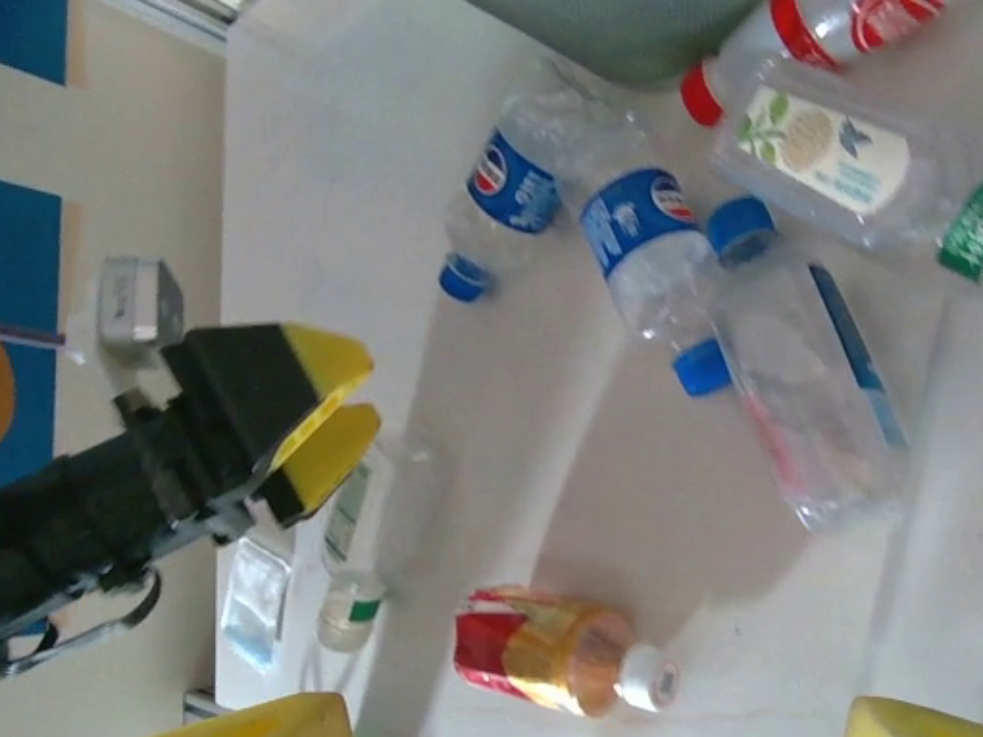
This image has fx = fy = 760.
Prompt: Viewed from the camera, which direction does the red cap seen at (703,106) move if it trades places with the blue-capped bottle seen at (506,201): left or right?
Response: left

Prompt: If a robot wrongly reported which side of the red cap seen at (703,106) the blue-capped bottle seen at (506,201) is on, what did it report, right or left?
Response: right

